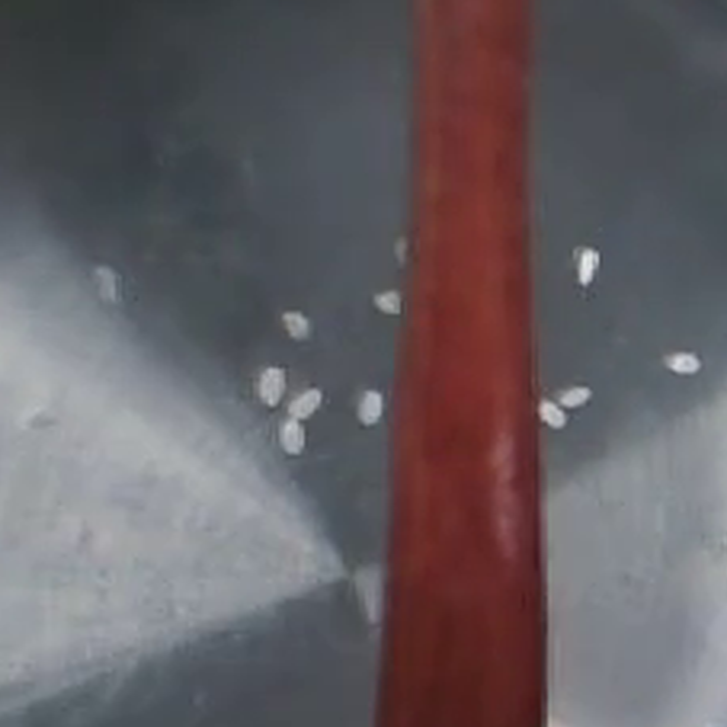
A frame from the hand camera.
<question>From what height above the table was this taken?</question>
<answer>7.4 inches</answer>
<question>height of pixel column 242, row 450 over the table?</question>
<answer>0.0 inches</answer>
